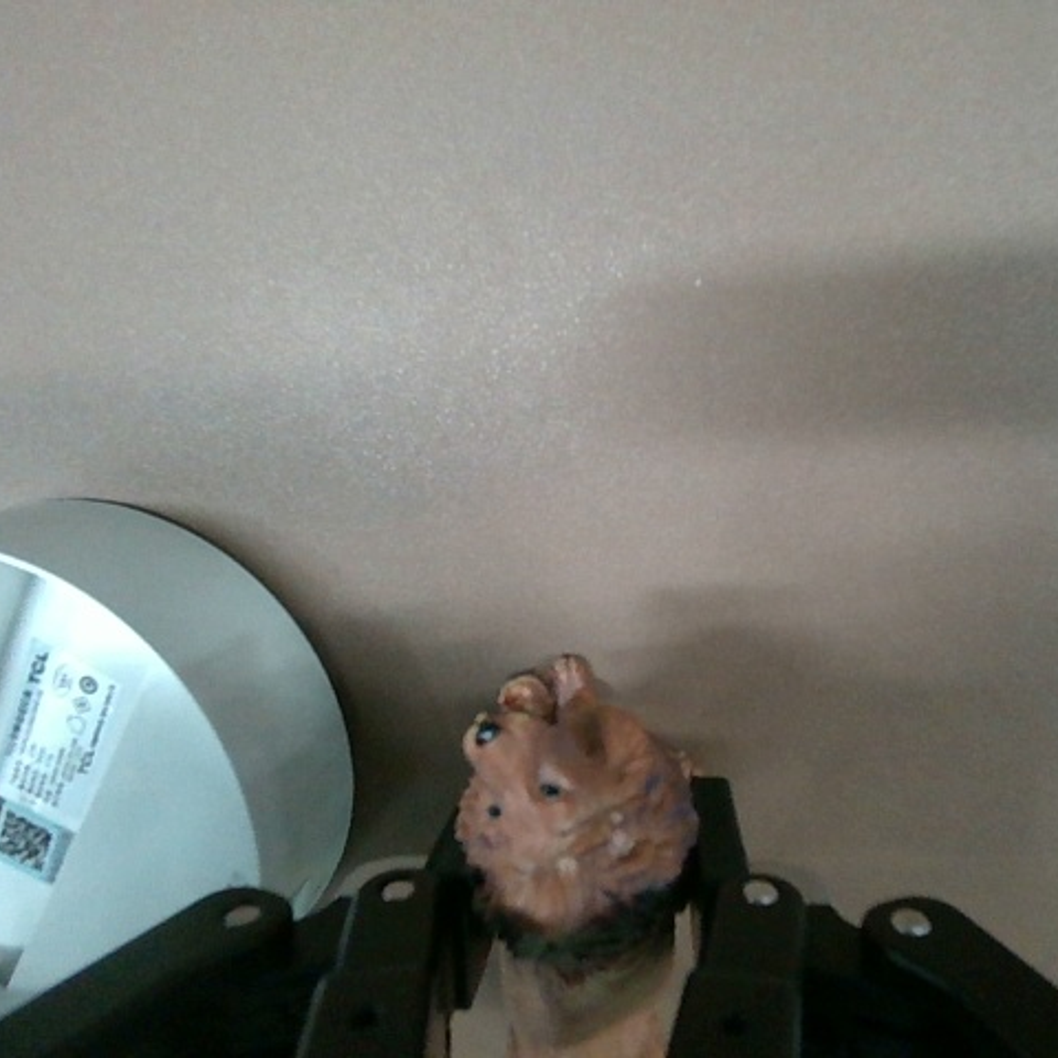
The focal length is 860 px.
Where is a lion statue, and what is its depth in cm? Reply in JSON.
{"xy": [569, 818], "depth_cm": 11.1}
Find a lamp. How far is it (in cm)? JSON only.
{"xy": [142, 730], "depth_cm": 15.3}
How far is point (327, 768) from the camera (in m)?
0.18
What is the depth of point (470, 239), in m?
0.16
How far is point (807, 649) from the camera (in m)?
0.17
